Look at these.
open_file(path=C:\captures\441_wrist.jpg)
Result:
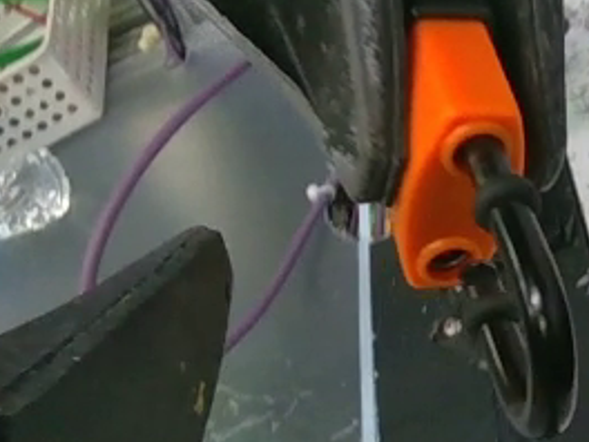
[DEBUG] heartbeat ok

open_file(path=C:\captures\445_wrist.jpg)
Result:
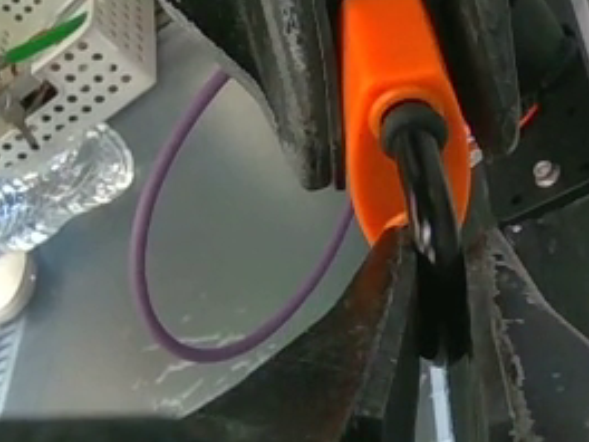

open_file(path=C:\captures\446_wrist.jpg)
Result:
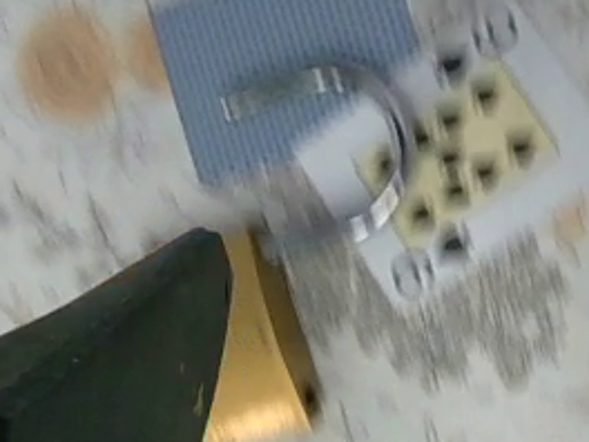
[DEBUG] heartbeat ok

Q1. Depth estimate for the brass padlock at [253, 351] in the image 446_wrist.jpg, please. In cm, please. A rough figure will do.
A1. 31

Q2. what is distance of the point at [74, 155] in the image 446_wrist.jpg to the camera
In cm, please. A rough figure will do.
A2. 35

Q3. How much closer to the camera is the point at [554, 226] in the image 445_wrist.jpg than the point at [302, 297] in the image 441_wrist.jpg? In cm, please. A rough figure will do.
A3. 9

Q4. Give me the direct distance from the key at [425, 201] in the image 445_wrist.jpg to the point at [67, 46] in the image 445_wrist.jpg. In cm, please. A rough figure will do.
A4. 68

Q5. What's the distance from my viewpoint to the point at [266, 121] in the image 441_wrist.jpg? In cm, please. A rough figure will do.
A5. 70

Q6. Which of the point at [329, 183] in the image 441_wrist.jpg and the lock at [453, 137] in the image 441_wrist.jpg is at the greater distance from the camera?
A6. point at [329, 183] in the image 441_wrist.jpg

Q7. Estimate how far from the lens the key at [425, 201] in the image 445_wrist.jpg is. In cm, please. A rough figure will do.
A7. 14

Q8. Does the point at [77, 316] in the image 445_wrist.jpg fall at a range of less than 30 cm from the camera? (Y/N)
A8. N

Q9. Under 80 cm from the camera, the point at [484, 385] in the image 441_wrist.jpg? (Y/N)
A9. Y

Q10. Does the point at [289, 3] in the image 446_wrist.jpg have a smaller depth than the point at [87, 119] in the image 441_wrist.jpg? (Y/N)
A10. Y

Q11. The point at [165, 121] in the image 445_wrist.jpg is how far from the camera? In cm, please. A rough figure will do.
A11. 78

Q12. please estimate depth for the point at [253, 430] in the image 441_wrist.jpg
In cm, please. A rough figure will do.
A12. 52

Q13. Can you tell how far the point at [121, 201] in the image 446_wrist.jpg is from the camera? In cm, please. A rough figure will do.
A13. 35

